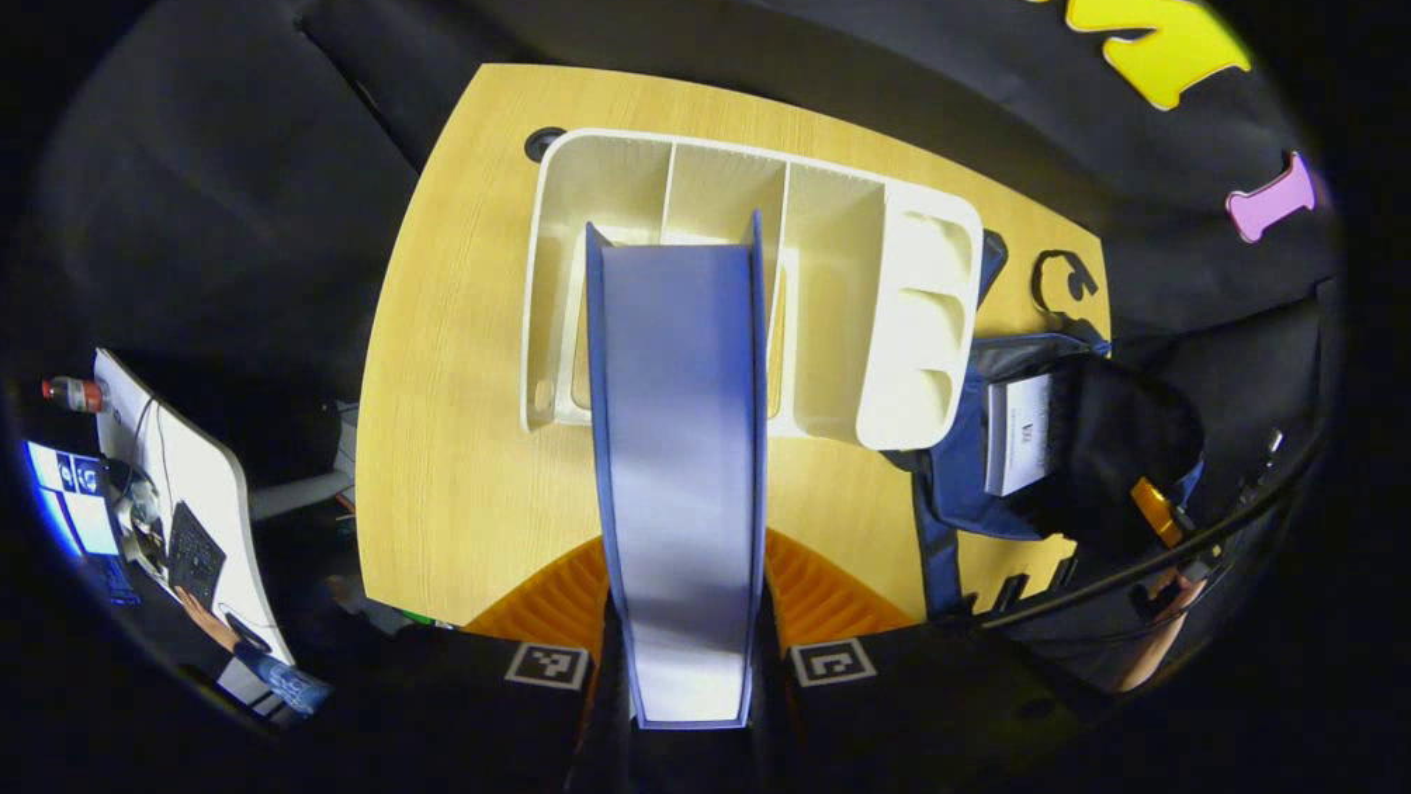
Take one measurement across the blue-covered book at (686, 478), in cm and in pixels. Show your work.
Physical span ≈ 3.8 cm
Endpoints: (597, 481), (764, 476)
Span in pixels = √((764 - 597)² + (481 - 476)²) = 167 px
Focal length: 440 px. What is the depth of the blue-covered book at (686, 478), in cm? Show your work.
Distance from the camera = focal length · physical span / span in pixels = 440 · 3.8 / 167 = 10.0 cm
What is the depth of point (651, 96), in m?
0.454
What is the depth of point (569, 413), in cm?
39.7
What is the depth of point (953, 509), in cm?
44.1
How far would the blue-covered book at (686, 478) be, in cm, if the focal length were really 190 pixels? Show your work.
Distance from the camera = focal length · physical span / span in pixels = 190 · 3.8 / 167 = 4.3 cm
